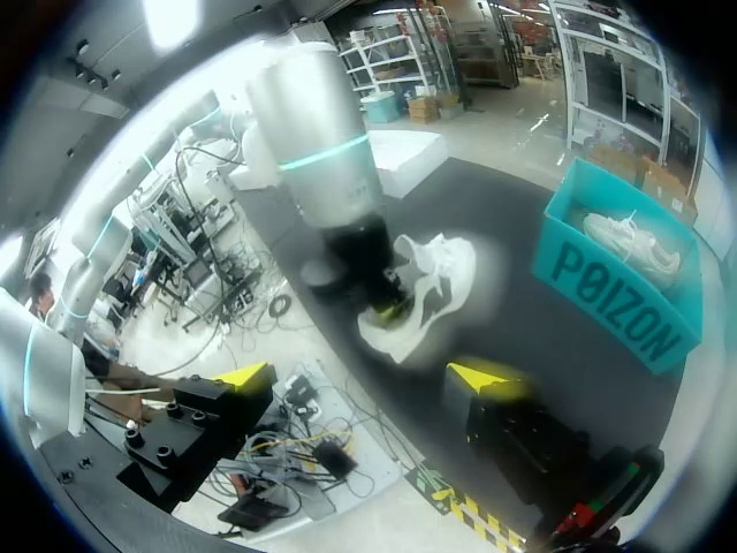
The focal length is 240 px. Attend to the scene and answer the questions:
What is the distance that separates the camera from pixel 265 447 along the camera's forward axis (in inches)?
35.00

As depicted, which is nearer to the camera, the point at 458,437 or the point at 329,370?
the point at 458,437

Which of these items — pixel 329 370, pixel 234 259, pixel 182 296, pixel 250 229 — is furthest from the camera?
pixel 250 229

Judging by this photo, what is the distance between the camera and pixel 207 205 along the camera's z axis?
11.597 feet

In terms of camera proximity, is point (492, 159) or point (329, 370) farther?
point (492, 159)

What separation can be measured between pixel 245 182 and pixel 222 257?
129.9cm

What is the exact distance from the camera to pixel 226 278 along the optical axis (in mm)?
1921

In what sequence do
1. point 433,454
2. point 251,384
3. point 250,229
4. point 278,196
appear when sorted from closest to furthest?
point 251,384 < point 433,454 < point 278,196 < point 250,229

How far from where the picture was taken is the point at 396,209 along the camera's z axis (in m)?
0.684

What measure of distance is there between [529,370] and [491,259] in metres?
0.250

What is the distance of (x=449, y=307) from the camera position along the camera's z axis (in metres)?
0.432

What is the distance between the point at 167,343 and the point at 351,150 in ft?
9.740

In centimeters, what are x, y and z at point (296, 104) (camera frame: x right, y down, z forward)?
(-5.3, -14.4, 15.9)

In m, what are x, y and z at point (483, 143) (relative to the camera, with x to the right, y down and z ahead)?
(1.309, -1.440, 2.077)

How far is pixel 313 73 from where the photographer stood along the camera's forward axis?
0.145 m

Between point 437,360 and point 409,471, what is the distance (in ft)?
2.728

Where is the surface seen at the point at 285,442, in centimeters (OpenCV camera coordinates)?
(-35.6, 77.3, 91.2)

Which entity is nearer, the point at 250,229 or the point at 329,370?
the point at 329,370

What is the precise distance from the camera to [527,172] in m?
1.608

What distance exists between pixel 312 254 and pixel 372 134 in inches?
23.62

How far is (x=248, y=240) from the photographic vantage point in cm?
248.3

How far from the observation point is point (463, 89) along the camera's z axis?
263.1 centimetres

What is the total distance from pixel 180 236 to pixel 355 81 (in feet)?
14.670
